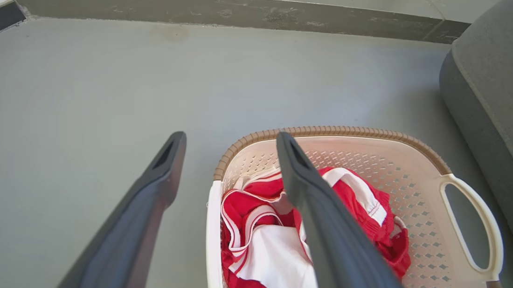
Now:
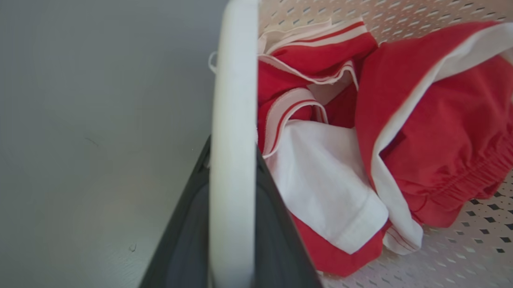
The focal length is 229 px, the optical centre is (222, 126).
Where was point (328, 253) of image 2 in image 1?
out of view
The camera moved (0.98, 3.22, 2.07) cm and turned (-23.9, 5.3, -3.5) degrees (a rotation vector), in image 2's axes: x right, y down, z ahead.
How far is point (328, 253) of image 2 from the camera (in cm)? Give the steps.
Same point in image 1: out of view, so can't triangulate
Estimated depth ≈ 15.9 cm
